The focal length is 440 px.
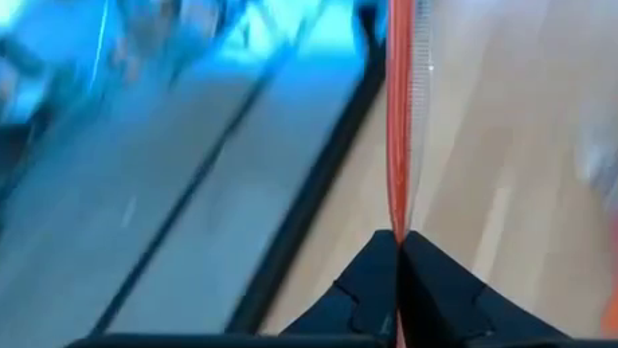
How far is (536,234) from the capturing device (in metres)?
0.30

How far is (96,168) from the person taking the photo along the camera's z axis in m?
2.36

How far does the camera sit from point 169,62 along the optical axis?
8.953 ft

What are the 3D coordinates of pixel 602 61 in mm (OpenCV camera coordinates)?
(269, -104, 370)

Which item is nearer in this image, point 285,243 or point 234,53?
point 285,243

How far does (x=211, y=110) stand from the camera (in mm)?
2249

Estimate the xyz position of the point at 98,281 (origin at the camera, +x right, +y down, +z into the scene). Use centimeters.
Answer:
(-82.5, 42.6, 181.3)

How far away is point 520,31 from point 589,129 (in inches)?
6.07

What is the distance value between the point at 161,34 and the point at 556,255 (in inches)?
108.63

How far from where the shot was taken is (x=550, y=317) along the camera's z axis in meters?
0.27

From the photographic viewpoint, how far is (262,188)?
68.11 inches

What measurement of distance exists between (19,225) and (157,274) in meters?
1.11

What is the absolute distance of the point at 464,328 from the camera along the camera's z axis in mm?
58

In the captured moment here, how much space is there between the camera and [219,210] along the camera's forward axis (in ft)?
5.79

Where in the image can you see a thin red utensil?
(402, 78)

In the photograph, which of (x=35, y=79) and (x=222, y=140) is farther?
(x=35, y=79)

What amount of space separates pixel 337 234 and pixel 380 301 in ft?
1.03

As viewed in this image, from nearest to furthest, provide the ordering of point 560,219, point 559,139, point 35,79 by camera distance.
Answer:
point 560,219 → point 559,139 → point 35,79
